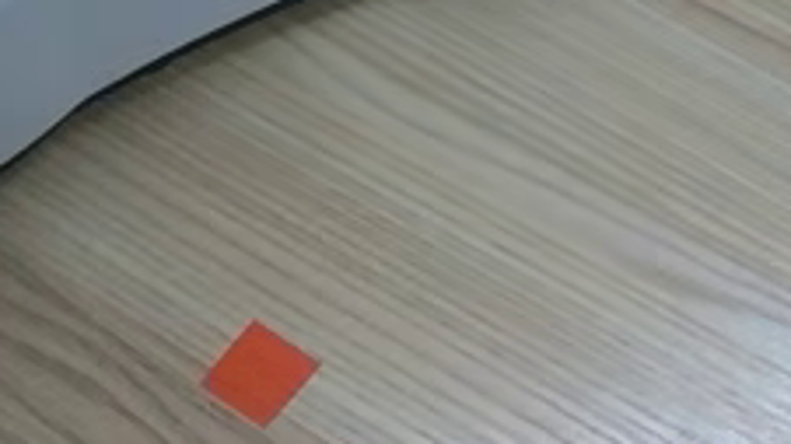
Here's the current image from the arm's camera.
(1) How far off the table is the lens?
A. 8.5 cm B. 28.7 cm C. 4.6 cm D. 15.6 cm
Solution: B. 28.7 cm
